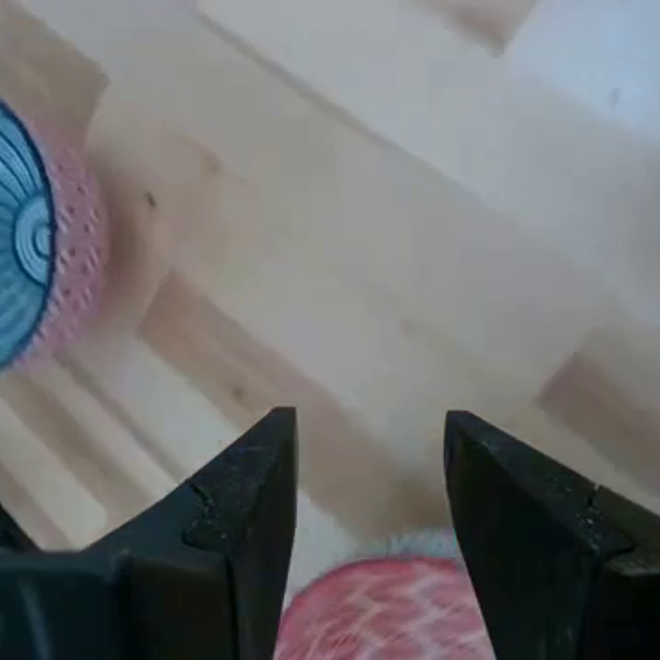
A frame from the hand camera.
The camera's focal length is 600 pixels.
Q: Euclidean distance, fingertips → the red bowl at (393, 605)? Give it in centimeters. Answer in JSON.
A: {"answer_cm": 8.9}
